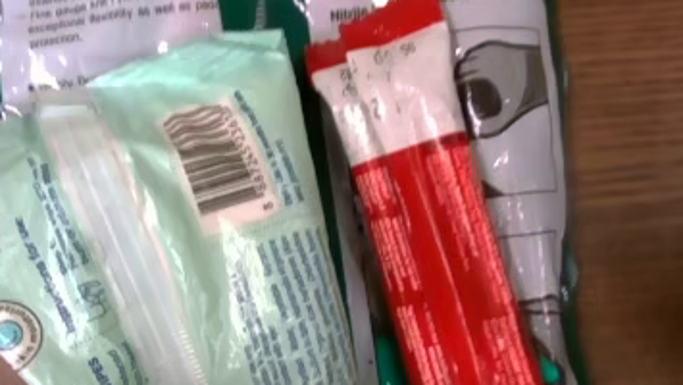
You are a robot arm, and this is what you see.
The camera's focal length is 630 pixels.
Prompt: Give me the range from the camera to the spot at pixel (399, 337). (in meters)
Response: around 0.136 m

Prompt: i need the depth for the spot at pixel (474, 87)
(in meters)
Response: around 0.141 m

Prompt: Depth estimate for the spot at pixel (235, 258), please. (in meters)
Response: around 0.124 m

Prompt: Where along the depth axis is the spot at pixel (354, 239), counting from the camera? (in meters)
Response: around 0.142 m

